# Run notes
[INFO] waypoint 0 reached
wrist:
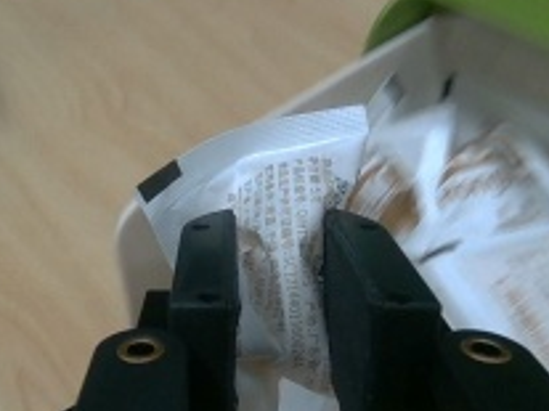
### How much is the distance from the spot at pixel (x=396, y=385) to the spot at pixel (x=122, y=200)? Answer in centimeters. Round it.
Around 23 cm, point to point.

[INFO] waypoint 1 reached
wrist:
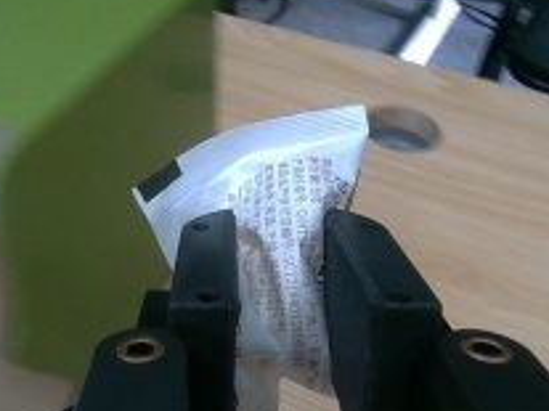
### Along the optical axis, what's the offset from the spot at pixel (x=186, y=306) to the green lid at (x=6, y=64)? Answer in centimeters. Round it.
9 cm farther.

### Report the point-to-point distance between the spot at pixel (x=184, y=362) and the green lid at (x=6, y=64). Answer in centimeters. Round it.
About 13 cm apart.

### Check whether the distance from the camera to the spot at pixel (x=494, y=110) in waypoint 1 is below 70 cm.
yes

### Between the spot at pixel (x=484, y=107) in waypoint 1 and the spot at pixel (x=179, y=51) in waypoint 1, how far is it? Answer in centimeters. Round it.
That's roughly 26 cm.

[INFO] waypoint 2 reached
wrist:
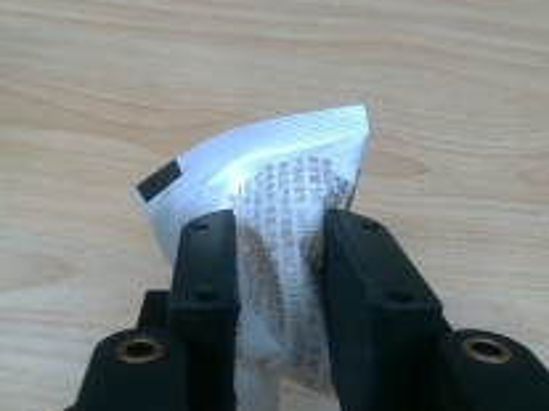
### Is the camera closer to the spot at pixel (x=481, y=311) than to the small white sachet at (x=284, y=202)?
no

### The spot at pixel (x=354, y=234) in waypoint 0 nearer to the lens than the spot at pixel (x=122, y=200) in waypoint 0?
yes

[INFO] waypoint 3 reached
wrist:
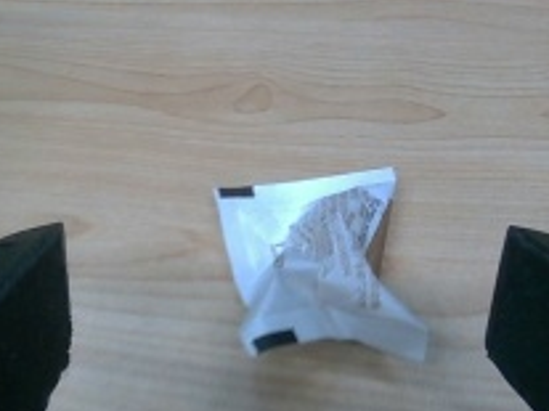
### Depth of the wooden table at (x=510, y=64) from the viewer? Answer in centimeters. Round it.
The wooden table at (x=510, y=64) sits about 20 cm away.

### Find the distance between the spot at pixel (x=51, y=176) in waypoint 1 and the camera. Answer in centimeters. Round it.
15 cm, roughly.

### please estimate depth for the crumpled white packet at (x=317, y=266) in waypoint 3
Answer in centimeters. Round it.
The crumpled white packet at (x=317, y=266) in waypoint 3 sits about 12 cm away.

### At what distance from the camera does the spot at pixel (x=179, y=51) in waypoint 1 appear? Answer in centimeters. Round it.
Close to 21 cm.

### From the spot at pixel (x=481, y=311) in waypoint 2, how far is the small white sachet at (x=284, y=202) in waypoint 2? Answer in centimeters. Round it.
Best guess: 8 cm.

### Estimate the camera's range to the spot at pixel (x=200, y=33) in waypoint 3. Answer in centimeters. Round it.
Looks like 22 cm.

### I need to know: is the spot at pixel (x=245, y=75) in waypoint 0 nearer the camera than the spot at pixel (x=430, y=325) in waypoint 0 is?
no

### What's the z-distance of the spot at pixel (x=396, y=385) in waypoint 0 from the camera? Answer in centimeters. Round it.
8 cm or so.

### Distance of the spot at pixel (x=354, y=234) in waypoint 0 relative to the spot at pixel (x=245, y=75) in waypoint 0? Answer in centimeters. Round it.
Estimated: 28 cm.

